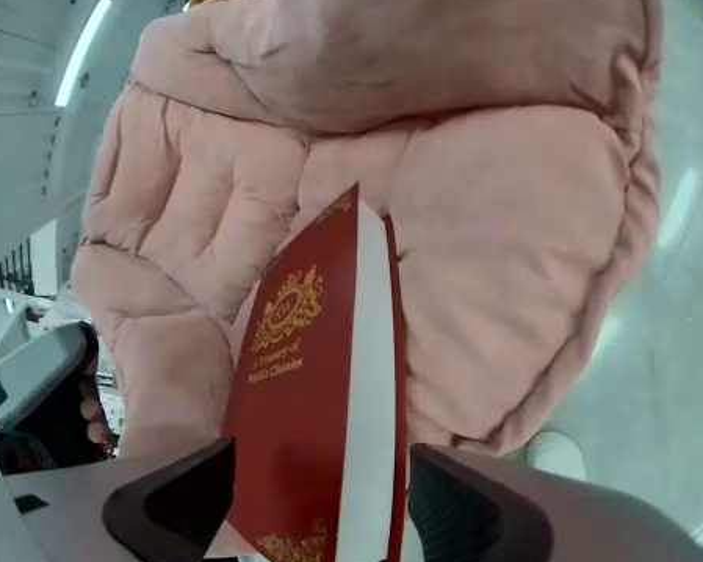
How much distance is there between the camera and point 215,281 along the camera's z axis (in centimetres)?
40.3

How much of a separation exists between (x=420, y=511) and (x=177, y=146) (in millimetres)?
605

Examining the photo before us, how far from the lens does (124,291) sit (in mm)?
354

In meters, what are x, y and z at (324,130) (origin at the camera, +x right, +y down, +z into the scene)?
(-0.028, -0.191, 0.277)

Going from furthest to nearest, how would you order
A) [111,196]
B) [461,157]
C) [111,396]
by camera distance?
[111,396]
[111,196]
[461,157]

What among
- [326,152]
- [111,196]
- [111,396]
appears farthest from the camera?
[111,396]

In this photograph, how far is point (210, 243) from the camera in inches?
16.60

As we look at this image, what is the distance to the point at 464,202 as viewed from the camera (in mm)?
145

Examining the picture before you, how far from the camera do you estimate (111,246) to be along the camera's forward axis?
0.391m

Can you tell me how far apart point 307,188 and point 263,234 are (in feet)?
0.396

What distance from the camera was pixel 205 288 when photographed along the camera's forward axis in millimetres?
403

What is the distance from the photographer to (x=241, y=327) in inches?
14.29

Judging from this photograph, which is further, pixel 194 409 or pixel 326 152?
pixel 326 152

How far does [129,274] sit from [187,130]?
0.324m

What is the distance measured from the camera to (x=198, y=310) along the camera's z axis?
15.70 inches

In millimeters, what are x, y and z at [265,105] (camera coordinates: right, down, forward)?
(-123, -279, 316)

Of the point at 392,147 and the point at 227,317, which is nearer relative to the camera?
the point at 392,147

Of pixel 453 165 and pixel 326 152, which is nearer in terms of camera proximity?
pixel 453 165

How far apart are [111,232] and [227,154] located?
332mm

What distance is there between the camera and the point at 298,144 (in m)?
0.357

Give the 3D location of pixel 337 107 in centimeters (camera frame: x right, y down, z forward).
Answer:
(-0.9, -16.5, 20.3)

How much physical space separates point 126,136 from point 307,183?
1.391 feet

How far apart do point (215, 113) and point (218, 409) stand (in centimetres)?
50.9
